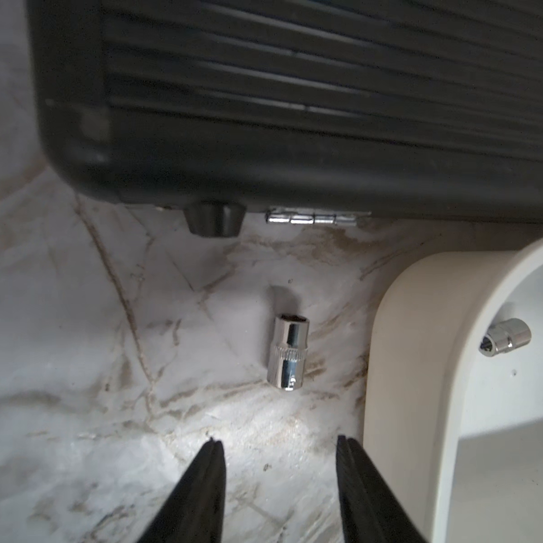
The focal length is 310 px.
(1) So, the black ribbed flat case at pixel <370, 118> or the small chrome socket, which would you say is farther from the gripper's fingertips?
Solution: black ribbed flat case
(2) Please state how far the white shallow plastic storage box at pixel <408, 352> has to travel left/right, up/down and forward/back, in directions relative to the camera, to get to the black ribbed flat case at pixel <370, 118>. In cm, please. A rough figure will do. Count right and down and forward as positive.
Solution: [-3, -6, -4]
